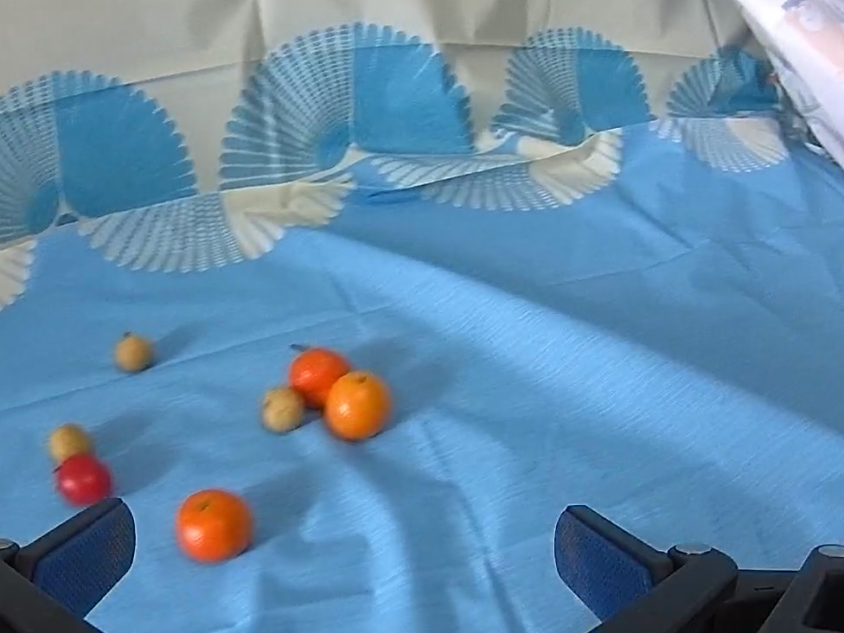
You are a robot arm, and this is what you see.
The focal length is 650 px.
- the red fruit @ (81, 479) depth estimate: 13 inches
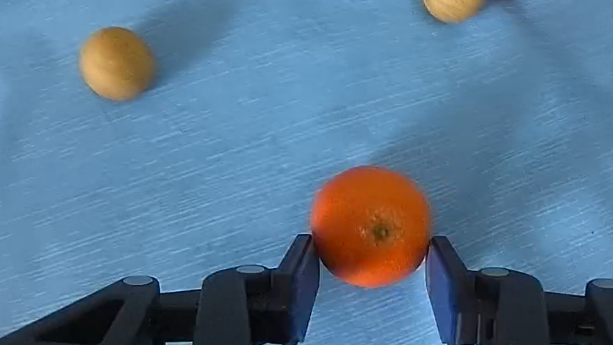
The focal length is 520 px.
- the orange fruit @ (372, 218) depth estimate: 5 inches
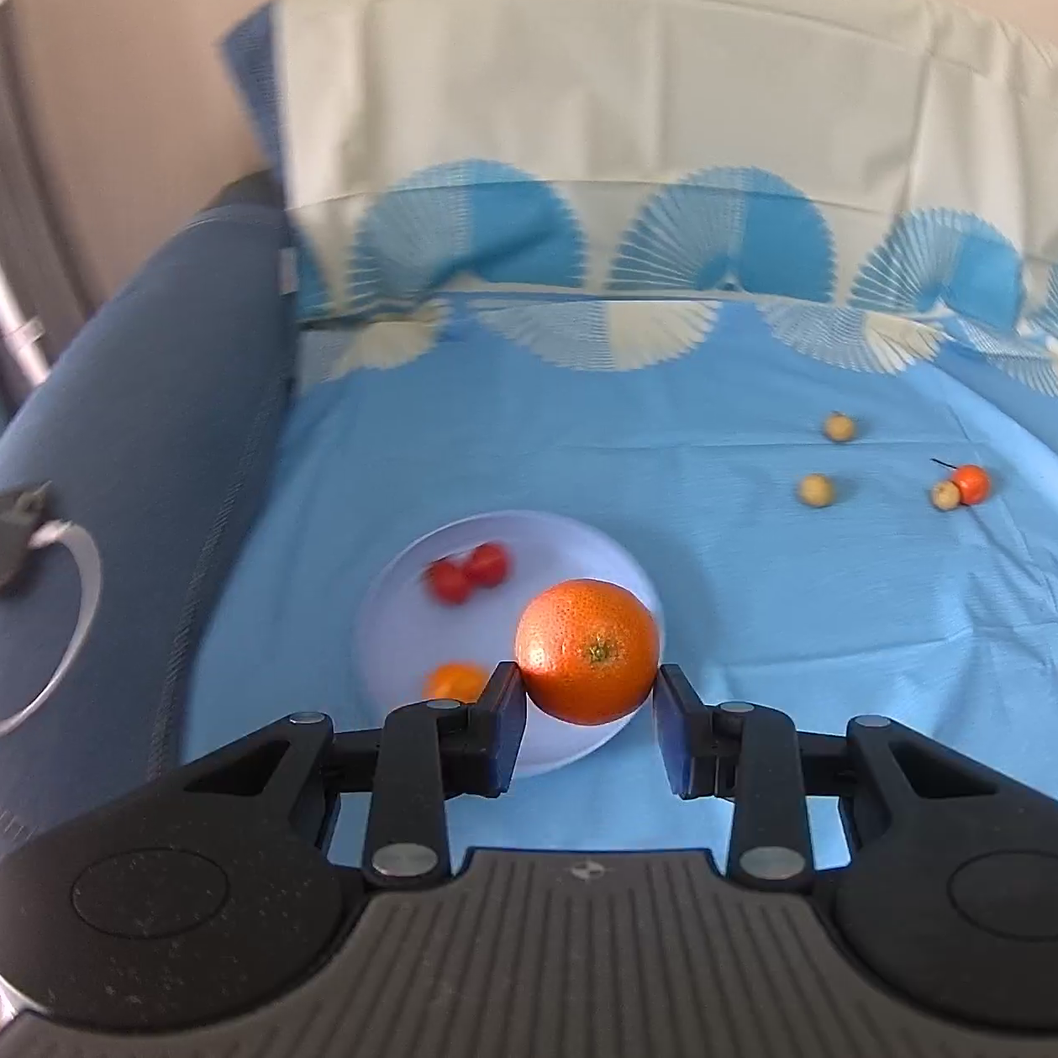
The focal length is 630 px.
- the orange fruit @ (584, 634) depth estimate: 5 inches
